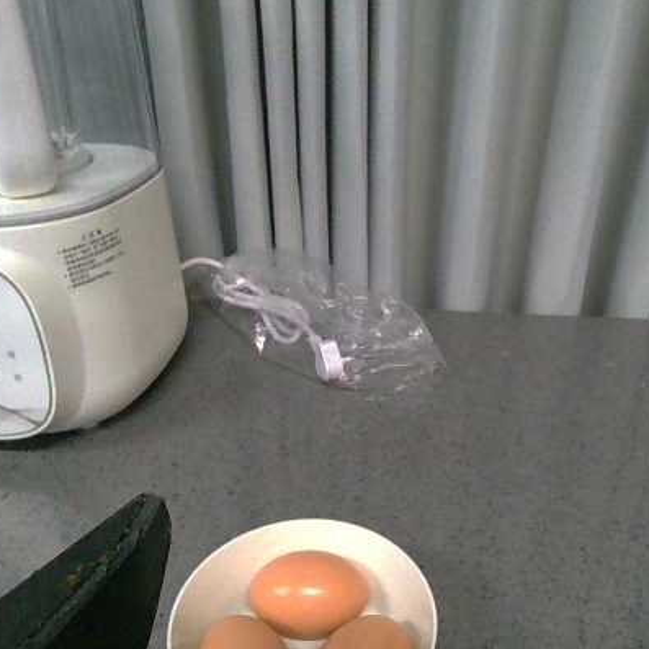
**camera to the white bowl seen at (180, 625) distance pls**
I'd say 28.7cm.

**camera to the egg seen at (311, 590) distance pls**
I'd say 30.6cm.

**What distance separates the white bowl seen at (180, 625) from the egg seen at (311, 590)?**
Approximately 6.0cm.

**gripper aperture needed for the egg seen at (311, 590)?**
Something like 4.1cm.

